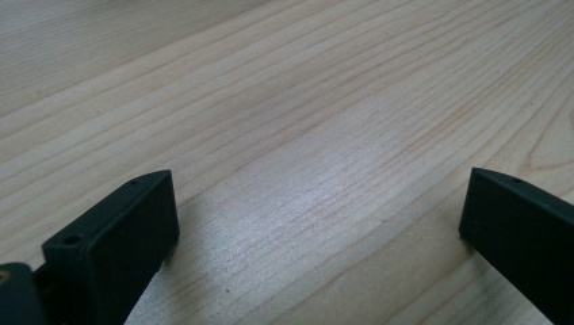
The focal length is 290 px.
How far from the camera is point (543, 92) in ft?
0.37

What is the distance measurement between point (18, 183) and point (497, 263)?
0.463 ft

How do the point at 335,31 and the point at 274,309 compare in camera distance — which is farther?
the point at 335,31

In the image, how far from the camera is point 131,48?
126 mm

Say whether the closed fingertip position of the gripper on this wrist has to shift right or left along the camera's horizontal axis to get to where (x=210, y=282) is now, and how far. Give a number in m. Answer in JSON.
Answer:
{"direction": "left", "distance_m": 0.032}

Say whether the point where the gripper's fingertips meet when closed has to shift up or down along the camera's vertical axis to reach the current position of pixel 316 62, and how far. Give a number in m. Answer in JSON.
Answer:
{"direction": "up", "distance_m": 0.047}

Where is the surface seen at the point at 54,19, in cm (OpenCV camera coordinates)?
(-10.9, -6.7, 13.7)

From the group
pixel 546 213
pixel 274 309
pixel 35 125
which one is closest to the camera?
pixel 546 213

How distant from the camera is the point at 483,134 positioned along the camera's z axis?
104mm

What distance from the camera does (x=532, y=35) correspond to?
129 mm

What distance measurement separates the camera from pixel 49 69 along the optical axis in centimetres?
12.1

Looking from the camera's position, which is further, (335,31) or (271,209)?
(335,31)

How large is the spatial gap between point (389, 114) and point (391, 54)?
0.03 metres

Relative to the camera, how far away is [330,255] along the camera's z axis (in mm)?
85

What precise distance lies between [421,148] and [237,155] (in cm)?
6.4

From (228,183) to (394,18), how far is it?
10.7 cm

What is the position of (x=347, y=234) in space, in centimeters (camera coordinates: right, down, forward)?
(1.8, 2.2, 8.7)

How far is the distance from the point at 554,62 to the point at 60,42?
212 mm

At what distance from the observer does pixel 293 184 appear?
95 mm

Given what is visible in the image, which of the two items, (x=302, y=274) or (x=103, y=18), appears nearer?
(x=302, y=274)

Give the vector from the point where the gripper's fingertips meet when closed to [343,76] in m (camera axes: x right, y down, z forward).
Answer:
(0.012, -0.041, 0.004)

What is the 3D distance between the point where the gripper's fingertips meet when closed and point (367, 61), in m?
0.05

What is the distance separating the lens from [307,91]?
0.11 m

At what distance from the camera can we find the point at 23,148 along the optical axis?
10.3cm

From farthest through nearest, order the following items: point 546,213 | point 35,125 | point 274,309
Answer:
point 35,125
point 274,309
point 546,213

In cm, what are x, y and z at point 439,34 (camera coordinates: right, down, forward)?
(6.8, -5.7, 12.9)

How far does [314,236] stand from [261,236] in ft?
0.05
